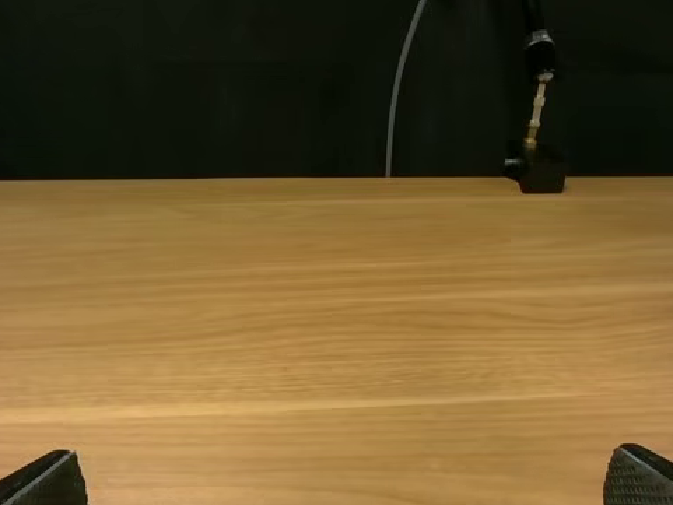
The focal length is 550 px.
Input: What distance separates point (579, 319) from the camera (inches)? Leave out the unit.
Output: 15.3
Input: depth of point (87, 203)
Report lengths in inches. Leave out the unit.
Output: 21.2
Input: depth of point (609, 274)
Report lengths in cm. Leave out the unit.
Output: 44.3
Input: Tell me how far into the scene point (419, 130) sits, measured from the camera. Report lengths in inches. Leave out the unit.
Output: 27.2
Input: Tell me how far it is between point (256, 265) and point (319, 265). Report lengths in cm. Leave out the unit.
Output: 5.1
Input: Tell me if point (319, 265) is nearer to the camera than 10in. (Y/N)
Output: N.
